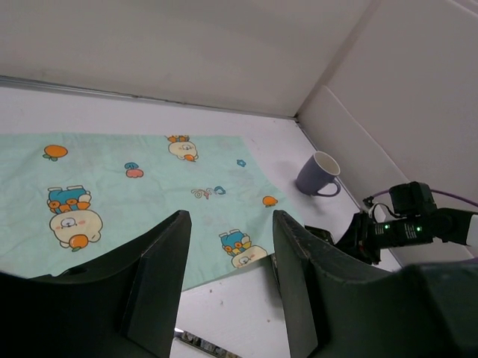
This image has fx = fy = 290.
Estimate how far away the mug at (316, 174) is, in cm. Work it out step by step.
Physical size ~ 10.3 cm
Edges: (299, 174), (339, 174)
Size in pixels = 339 - 299 = 40 px
Distance from the camera = focal length * physical size / size in pixels = 290 * 10.3 / 40 = 74.7 cm
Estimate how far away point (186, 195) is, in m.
0.595
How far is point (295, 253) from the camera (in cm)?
8.9
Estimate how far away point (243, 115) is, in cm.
91.9
